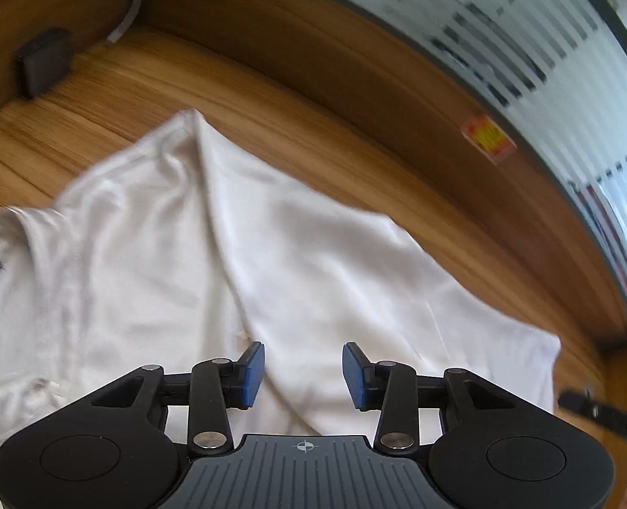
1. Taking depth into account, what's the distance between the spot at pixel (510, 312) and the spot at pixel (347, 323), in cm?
About 25.8 cm.
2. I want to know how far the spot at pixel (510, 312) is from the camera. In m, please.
About 0.344 m.
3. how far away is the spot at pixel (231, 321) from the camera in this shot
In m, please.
About 0.181 m.
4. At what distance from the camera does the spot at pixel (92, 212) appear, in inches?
About 6.3 in.
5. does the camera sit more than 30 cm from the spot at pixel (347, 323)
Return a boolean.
False
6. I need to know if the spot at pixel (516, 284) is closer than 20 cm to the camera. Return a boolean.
False
